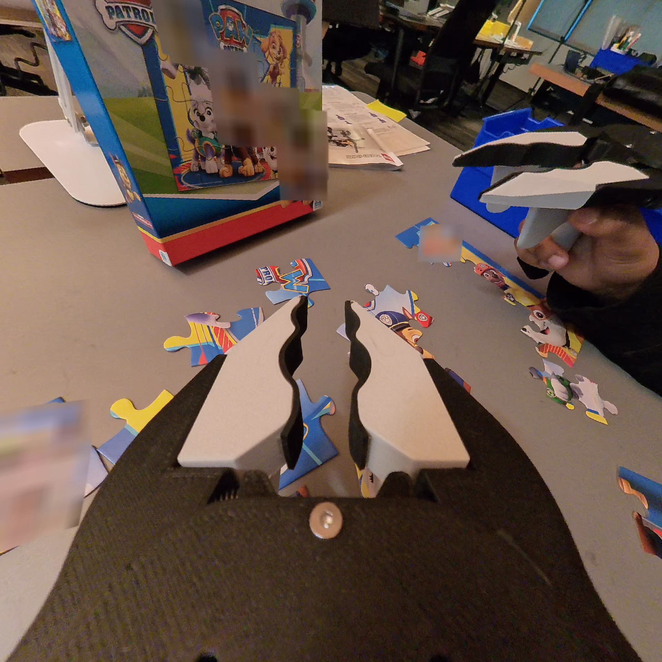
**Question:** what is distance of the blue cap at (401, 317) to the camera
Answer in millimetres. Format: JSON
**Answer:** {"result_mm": 265}

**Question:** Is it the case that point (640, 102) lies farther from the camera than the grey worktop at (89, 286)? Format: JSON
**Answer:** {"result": true}

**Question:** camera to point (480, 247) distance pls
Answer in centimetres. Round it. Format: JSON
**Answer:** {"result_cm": 37}

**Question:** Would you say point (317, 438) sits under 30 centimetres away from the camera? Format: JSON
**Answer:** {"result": true}

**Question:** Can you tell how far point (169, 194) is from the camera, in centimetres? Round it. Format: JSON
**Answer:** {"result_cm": 20}

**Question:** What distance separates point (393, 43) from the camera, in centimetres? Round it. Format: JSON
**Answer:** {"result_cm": 190}

